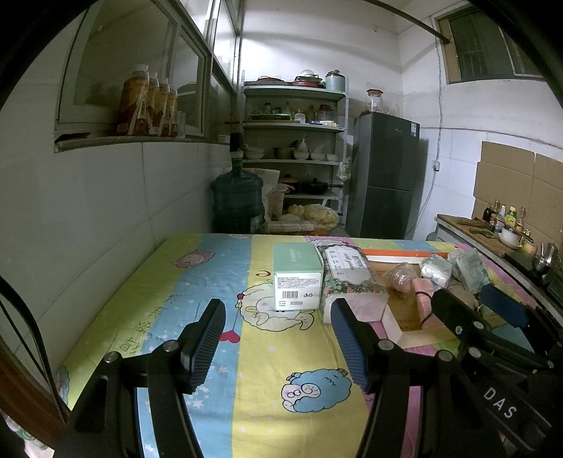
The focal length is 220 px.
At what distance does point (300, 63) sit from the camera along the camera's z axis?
176.5 cm

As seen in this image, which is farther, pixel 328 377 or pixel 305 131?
pixel 305 131

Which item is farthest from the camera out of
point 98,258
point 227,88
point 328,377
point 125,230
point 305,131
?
point 305,131

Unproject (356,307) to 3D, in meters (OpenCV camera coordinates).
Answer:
(0.098, 0.080, 0.258)

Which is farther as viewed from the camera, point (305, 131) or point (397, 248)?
point (305, 131)

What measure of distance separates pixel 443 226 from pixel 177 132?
4.913 ft

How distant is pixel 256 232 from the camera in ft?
3.655

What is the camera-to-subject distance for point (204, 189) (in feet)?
3.073

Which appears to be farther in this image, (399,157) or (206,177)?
(399,157)

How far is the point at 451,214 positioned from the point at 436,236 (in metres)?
0.660

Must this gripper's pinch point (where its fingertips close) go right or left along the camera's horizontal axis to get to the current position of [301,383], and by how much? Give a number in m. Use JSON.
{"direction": "right", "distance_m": 0.023}

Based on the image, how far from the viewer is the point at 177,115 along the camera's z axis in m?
0.529

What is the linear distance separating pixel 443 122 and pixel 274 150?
1.785m

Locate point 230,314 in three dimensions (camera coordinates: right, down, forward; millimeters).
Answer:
(-69, 97, 287)

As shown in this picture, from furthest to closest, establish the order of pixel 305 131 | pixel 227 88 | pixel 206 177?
1. pixel 305 131
2. pixel 227 88
3. pixel 206 177

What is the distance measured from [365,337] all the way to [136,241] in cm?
48.4

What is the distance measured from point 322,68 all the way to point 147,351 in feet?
8.960

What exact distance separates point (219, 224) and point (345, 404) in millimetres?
1055

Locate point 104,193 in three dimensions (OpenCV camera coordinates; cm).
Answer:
(-31.3, -9.3, 28.2)

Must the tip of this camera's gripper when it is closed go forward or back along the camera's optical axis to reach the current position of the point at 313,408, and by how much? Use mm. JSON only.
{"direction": "forward", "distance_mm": 34}

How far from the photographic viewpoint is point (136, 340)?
0.220 metres

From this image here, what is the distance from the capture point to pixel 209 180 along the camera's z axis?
1016 millimetres

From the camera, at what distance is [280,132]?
2.022 m

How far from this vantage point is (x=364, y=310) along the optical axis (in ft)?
0.854

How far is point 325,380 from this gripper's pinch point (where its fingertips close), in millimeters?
136

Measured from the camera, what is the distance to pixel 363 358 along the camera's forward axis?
67 mm

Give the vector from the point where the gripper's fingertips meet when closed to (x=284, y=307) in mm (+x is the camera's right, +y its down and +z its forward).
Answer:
(6, 52, 164)
